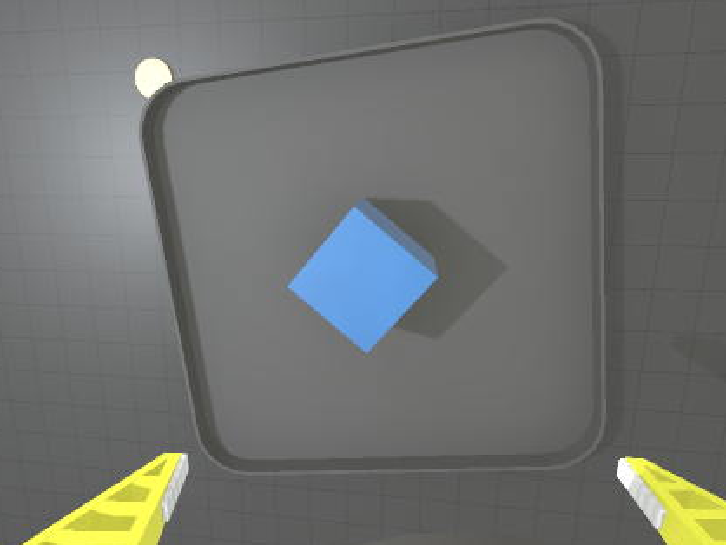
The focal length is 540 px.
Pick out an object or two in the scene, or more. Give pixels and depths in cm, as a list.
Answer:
- cube [365,275]: 26.9 cm
- tray [448,179]: 30.8 cm
- coin [151,75]: 31.0 cm

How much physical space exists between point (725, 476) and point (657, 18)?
0.261 m

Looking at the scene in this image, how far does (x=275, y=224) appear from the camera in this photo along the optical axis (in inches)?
12.66

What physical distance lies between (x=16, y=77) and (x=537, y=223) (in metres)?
0.323

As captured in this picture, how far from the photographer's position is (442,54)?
29.4cm

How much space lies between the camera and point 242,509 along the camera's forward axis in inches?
14.56

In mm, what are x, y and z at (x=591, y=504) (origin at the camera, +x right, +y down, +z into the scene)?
(141, 145, 344)

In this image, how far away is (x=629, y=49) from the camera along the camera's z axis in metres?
0.290

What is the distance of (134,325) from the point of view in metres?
0.348

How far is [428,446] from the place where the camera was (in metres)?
0.343

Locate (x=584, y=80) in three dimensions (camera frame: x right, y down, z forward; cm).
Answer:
(11.3, -9.8, 29.2)

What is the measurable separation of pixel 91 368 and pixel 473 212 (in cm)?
27.3

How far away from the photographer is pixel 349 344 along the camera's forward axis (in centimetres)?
33.3

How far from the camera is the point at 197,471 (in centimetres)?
36.7
